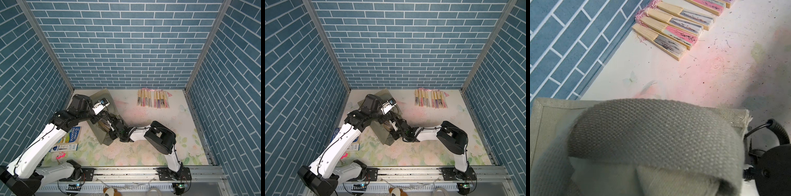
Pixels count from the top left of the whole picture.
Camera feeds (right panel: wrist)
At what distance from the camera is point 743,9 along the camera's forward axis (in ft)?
1.52

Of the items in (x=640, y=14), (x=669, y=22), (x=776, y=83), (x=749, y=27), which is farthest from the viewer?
(x=640, y=14)

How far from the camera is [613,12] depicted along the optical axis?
0.55m

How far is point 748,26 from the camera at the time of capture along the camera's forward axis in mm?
441

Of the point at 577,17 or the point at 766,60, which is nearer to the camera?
the point at 766,60

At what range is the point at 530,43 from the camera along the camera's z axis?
1.445 feet

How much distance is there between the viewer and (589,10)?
0.50 meters

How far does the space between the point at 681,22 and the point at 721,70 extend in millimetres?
186

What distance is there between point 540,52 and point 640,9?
0.32 meters

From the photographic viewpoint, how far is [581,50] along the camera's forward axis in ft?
1.73

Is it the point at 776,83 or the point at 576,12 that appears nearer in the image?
the point at 776,83

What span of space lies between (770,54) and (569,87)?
545 mm

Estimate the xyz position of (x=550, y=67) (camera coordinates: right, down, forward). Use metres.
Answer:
(-0.288, -0.071, 0.490)

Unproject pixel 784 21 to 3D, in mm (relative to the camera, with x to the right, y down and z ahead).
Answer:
(288, -164, 413)

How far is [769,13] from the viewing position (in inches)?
17.09

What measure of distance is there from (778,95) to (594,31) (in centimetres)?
49.7

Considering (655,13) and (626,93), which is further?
(655,13)

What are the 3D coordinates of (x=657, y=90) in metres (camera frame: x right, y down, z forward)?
(-0.007, -0.016, 0.462)

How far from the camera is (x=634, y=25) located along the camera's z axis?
1.894 feet

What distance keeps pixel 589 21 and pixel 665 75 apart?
0.817 feet

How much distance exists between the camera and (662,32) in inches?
20.58

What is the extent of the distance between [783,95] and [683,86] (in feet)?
0.70

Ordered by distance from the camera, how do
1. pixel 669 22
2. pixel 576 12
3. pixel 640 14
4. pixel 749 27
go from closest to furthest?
1. pixel 749 27
2. pixel 576 12
3. pixel 669 22
4. pixel 640 14
